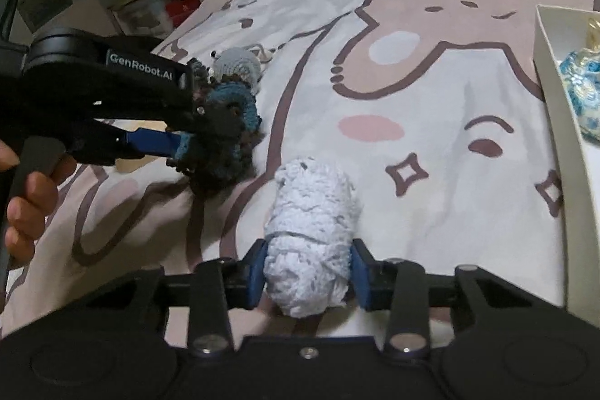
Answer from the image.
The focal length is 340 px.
Query: Check whether the width of the pale blue-white crocheted roll is under 4.8 cm. Yes or no?
Result: Yes.
Query: Now find how far the shallow white cardboard box at pixel (552, 84) is from the pale blue-white crocheted roll at pixel (312, 238). No need to be exact.
Result: 19 cm.
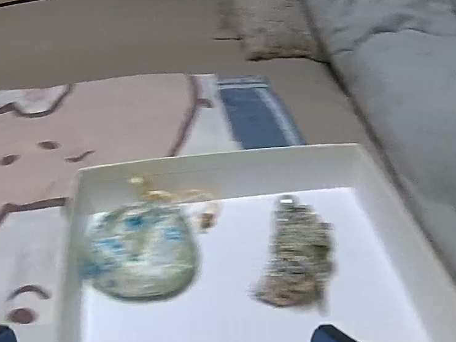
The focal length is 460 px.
Query: Check whether the width of the blue floral pouch is under 5.8 cm. Yes or no?
Result: No.
Query: Now find how far the white tray at pixel (373, 174) is from the blue floral pouch at pixel (138, 254). No need to be exact.
Result: 22 cm.
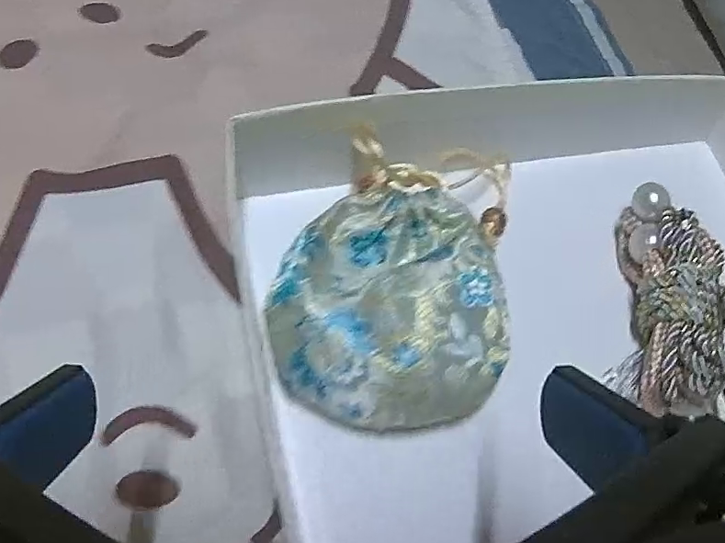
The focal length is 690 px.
Query: Check whether the width of the round brocade pouch is under 21 cm. Yes or no?
Result: Yes.
Query: Now find how far the shallow white box at pixel (467, 102) is from the round brocade pouch at pixel (386, 310). No need to be exact.
Result: 10 cm.
